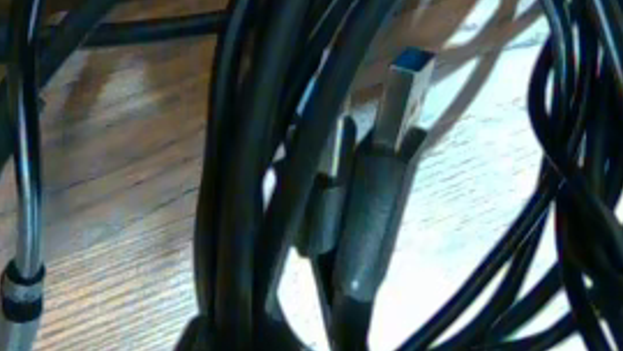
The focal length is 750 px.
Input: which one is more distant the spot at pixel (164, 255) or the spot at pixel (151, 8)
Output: the spot at pixel (164, 255)
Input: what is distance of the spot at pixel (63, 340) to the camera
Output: 13.5 cm
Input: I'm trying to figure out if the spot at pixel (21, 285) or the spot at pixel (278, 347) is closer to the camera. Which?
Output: the spot at pixel (278, 347)
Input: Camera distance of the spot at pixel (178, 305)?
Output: 14.6 cm
